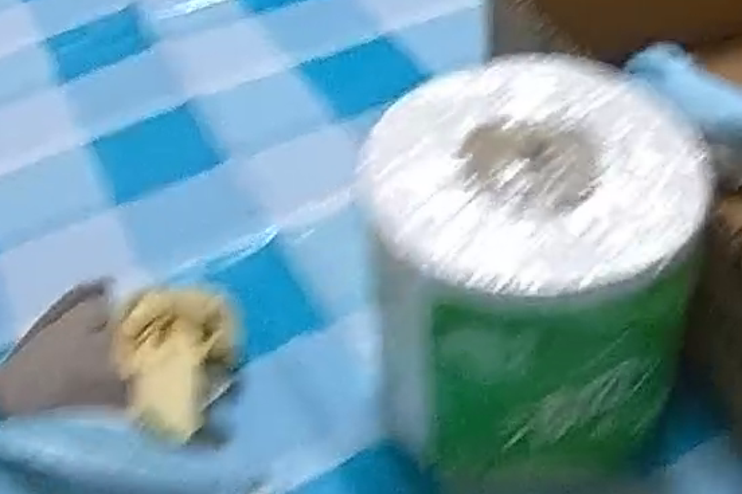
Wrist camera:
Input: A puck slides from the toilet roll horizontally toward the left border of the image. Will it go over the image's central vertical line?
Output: Yes
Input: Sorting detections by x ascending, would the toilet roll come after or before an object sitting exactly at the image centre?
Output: After
